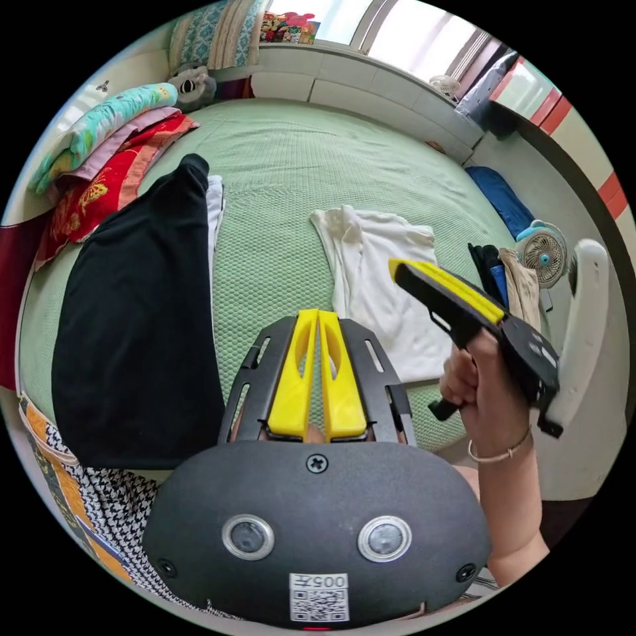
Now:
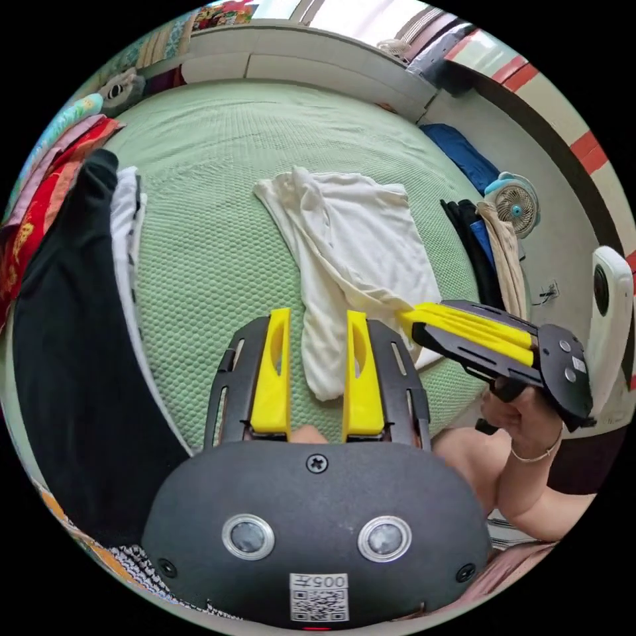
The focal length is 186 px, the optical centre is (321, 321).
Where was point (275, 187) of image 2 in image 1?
[326, 218]
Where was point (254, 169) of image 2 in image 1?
[311, 199]
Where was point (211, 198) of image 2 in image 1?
[277, 217]
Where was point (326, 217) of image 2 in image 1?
[361, 248]
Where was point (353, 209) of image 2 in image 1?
[384, 243]
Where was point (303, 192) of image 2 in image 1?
[347, 226]
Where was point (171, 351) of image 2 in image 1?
[228, 318]
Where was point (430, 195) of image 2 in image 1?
[460, 238]
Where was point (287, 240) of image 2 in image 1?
[329, 260]
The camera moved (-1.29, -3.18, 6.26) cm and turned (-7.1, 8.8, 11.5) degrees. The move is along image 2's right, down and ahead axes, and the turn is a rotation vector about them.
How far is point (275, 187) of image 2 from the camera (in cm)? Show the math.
Match in image 1: (326, 218)
Lens distortion: too large to triangulate
Depth by eye ~ 21.1 cm
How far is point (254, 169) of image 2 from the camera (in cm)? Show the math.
Match in image 1: (311, 199)
Lens distortion: too large to triangulate
Depth by eye ~ 21.7 cm
